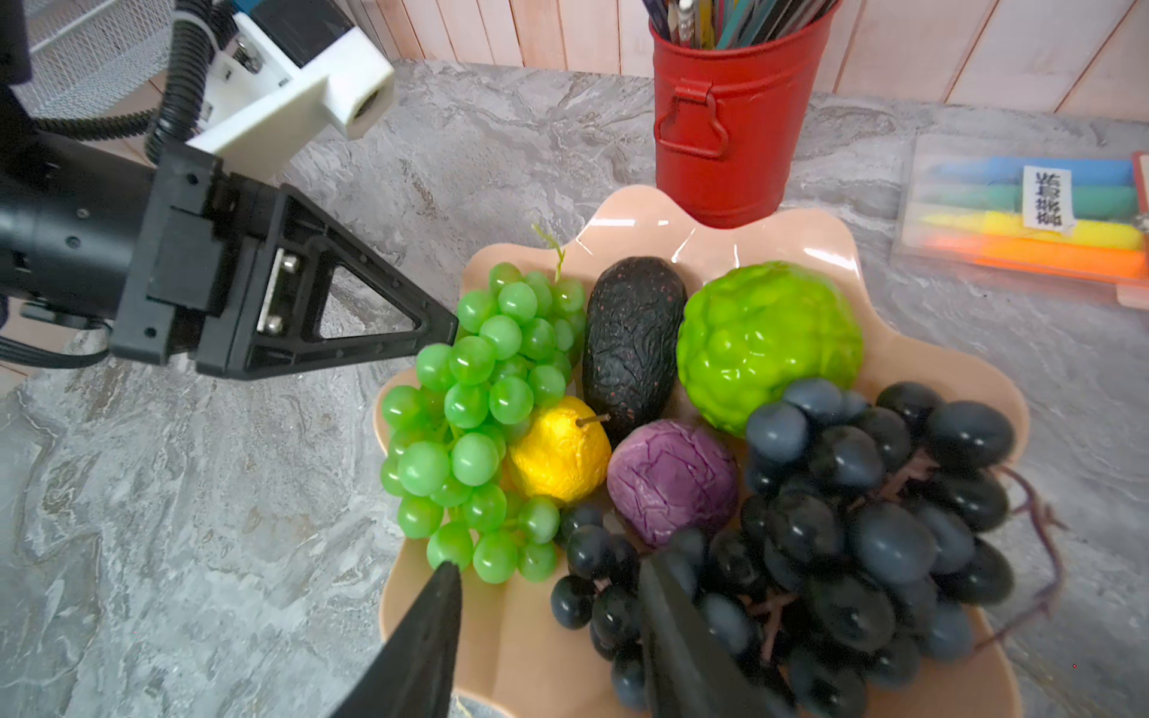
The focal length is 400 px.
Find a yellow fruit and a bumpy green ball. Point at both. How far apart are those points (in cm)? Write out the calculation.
Yellow fruit: pixel (560, 457), depth: about 17.6 cm
Bumpy green ball: pixel (768, 330), depth: about 14.6 cm
Difference in the image plane: about 9.1 cm
Depth difference = 17.6 - 14.6 = 3.0 cm
Distance = sqrt(difference in the image plane^2 + depth difference^2) = sqrt(9.1^2 + 3.0^2) = 9.6 cm
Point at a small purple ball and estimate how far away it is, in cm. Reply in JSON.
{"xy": [672, 472], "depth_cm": 15.5}
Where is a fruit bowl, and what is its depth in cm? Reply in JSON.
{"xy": [528, 666], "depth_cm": 15.4}
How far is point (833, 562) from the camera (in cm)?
10.7
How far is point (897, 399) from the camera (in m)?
0.133
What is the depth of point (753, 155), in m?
0.240
